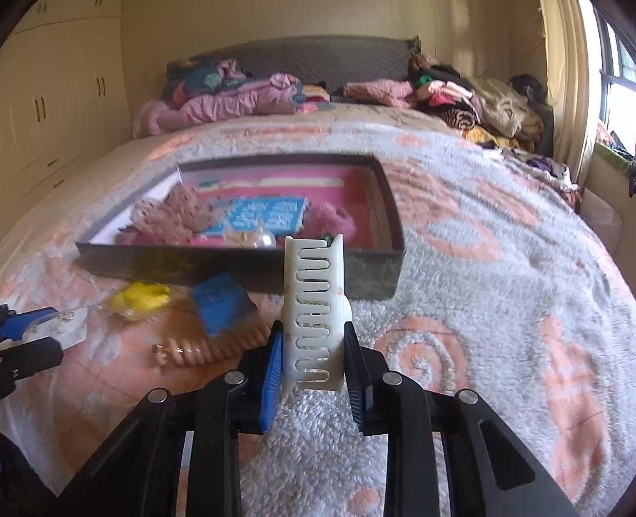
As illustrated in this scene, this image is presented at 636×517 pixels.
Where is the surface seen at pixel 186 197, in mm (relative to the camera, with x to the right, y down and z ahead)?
(-138, -65, 239)

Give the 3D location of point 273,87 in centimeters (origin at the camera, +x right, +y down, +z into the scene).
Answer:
(-22.0, -87.8, 108.3)

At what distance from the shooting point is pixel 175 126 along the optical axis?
1177 millimetres

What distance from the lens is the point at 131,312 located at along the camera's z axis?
0.432 feet

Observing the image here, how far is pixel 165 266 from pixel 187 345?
71 mm

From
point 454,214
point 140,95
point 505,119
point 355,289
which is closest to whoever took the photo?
point 355,289

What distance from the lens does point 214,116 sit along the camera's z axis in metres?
1.169

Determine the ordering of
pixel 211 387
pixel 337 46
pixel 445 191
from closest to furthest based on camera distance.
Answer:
pixel 211 387 → pixel 445 191 → pixel 337 46

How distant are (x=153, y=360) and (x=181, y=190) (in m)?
0.188

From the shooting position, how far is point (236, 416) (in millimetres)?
63

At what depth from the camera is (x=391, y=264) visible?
148 millimetres

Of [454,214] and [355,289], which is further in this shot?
[454,214]

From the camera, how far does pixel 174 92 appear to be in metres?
1.100

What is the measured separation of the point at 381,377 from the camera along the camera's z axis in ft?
0.254

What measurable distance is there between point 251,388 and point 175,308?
120 mm

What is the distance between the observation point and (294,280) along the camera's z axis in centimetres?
11.1

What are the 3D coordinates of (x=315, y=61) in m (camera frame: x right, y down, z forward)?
(-0.008, -1.539, 1.560)

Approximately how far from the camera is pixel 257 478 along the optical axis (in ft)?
0.280

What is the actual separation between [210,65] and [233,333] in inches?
69.21

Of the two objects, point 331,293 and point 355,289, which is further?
point 355,289

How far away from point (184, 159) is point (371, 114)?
0.870 metres

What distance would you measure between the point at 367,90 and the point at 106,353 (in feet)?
5.734

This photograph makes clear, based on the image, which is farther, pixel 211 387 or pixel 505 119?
pixel 505 119
